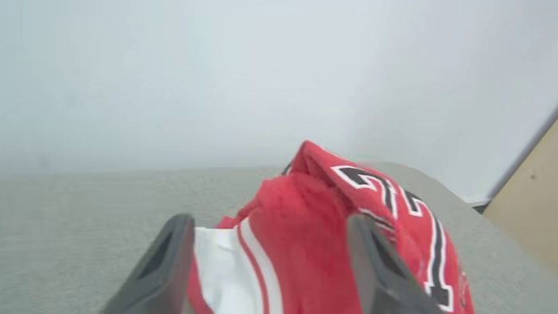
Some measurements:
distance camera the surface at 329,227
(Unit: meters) It's about 0.171 meters away.
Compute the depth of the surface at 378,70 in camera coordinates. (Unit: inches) It's 27.9 inches away.
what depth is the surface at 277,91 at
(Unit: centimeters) Maybe 61.4 centimeters.
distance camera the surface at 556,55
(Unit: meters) Its depth is about 1.002 meters.
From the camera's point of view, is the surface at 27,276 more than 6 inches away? Yes
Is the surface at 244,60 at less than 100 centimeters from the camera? Yes
